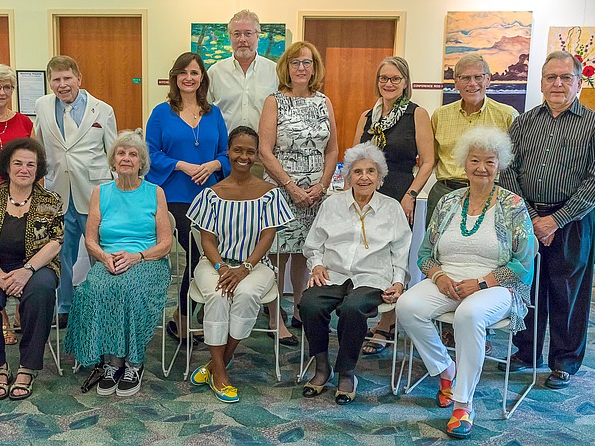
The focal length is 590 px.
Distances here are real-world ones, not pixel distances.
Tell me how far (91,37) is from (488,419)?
5.63 m

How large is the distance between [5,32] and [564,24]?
5909mm

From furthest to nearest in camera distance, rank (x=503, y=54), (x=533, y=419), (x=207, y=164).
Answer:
1. (x=503, y=54)
2. (x=207, y=164)
3. (x=533, y=419)

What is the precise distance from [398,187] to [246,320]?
108 centimetres

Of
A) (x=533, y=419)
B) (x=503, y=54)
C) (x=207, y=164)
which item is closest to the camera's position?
(x=533, y=419)

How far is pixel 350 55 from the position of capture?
6325 mm

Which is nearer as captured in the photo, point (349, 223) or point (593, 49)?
point (349, 223)

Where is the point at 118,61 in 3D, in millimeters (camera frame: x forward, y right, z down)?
(6375, -1954, -1763)

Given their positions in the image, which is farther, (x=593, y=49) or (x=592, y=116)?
(x=593, y=49)

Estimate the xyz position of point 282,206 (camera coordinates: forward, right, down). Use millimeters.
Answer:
(2960, -76, -83)

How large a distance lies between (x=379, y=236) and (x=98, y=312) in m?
1.36

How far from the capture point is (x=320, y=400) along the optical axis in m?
2.69

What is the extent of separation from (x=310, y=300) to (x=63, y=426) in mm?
1168

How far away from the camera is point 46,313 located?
8.78 ft

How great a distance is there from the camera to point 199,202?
2.95 m

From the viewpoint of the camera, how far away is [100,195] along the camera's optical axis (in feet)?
9.43

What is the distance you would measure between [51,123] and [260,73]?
3.93 feet

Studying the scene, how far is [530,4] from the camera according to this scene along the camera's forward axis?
19.8 feet

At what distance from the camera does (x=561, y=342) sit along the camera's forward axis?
297 cm

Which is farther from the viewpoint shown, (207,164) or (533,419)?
(207,164)

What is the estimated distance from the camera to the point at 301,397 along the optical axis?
272cm

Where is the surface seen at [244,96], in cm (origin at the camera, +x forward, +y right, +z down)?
(337, -30, -73)

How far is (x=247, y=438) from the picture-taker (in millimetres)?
2328
